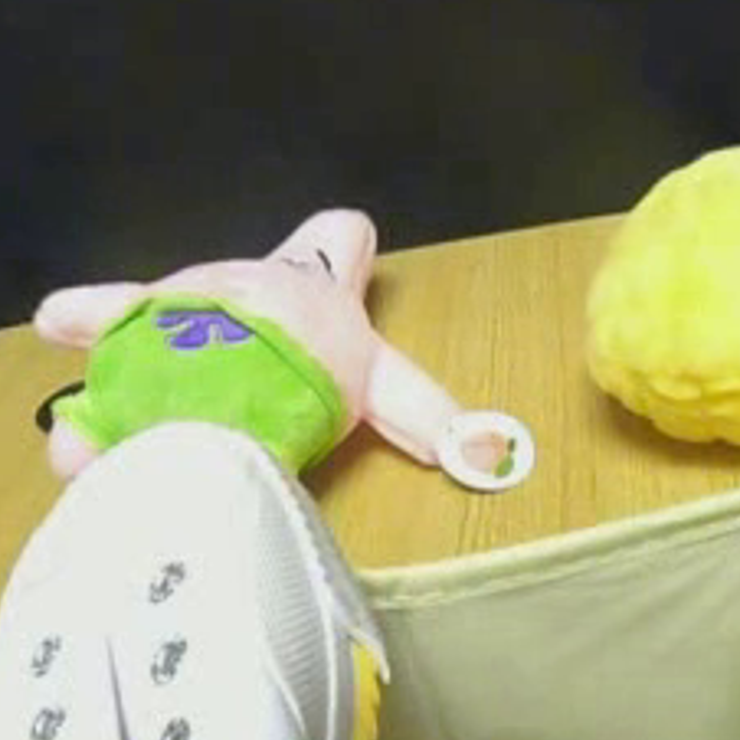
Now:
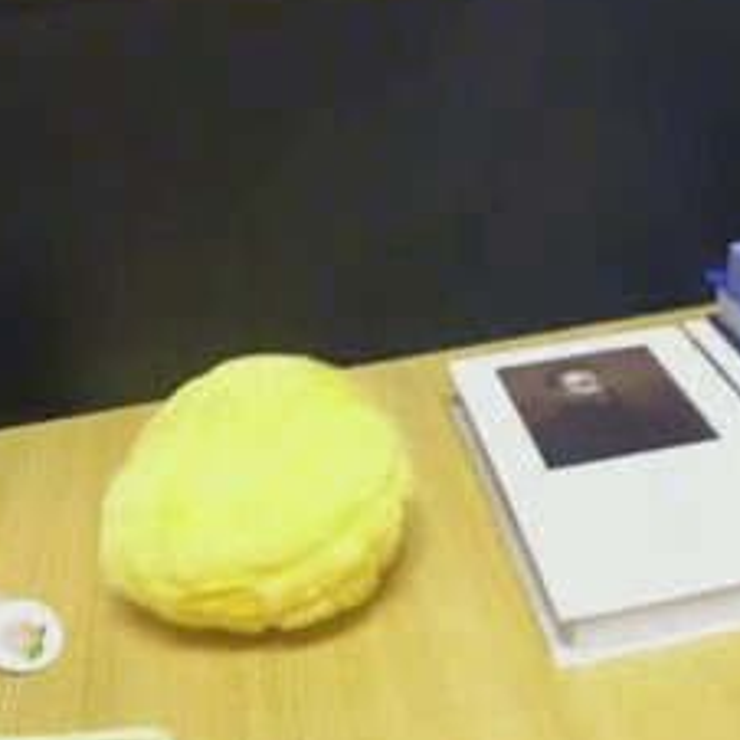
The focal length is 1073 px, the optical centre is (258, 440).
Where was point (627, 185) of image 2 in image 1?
out of view
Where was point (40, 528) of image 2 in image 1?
[494, 342]
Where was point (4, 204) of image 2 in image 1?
[437, 17]
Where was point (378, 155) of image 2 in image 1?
out of view
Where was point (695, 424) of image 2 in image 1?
out of view
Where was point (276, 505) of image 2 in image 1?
out of view
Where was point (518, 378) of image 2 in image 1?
out of view
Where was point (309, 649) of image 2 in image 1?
out of view
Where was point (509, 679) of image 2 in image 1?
out of view
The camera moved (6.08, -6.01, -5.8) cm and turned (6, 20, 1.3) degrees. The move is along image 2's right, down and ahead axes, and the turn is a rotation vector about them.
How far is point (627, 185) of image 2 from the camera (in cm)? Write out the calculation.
Match in image 1: out of view, so can't triangulate
Depth by eye ~ 79.4 cm
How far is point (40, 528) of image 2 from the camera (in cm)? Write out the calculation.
Match in image 1: (494, 342)
Lens distortion: too large to triangulate
Depth by eye ~ 65.9 cm
